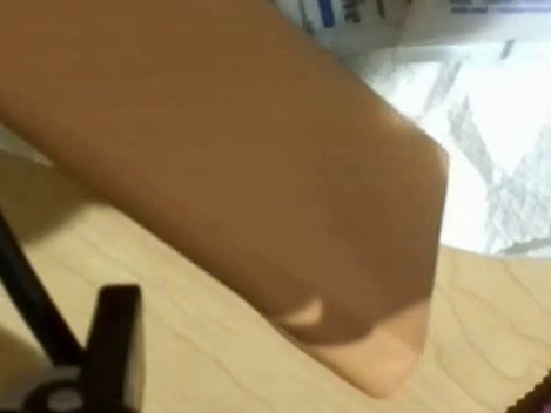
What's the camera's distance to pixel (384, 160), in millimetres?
approximately 199 mm
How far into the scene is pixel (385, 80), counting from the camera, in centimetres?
approximately 21.3 cm
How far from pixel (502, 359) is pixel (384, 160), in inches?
approximately 4.4 in
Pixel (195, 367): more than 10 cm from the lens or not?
yes
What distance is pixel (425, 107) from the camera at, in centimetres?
approximately 21.9 cm
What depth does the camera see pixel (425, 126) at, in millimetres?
approximately 221 mm
